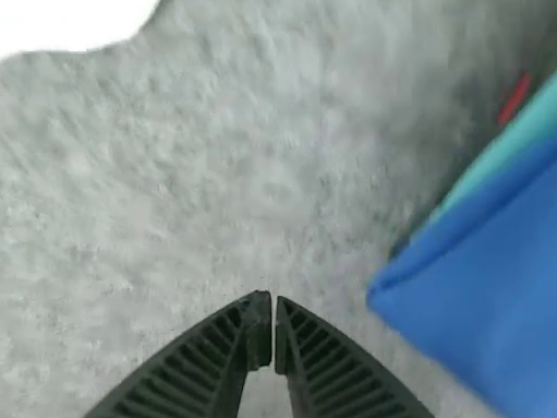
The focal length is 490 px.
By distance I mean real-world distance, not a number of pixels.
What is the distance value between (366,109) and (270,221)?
2.45 inches

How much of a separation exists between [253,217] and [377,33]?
0.09 meters

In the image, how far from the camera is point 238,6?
194 mm

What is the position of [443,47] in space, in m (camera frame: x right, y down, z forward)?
(0.066, -0.064, 0.196)

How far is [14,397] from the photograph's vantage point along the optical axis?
0.784 ft

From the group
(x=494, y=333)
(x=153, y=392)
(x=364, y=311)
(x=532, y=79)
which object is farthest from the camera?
(x=364, y=311)

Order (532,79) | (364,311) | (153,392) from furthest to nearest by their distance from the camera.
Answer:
1. (364,311)
2. (532,79)
3. (153,392)

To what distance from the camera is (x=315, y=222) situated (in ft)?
0.71

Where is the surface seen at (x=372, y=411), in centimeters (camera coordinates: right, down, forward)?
(1.7, 3.7, 8.8)

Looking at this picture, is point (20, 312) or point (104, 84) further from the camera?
point (20, 312)

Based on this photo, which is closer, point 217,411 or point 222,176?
point 217,411

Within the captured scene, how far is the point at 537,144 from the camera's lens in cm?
15.4

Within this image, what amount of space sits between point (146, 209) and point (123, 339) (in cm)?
6.4

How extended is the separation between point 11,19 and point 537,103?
0.638ft

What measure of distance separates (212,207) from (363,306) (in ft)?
0.27

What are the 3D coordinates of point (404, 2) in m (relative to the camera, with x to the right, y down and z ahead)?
(0.049, -0.080, 0.192)

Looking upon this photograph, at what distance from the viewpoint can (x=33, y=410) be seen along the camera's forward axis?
240 millimetres

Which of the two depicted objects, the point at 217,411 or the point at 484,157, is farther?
the point at 484,157

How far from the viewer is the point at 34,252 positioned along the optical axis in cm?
22.1

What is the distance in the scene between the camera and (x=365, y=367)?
10.0cm

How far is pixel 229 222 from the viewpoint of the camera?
21.6 centimetres

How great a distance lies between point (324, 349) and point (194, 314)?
0.13m

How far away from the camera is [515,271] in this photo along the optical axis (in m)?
0.16
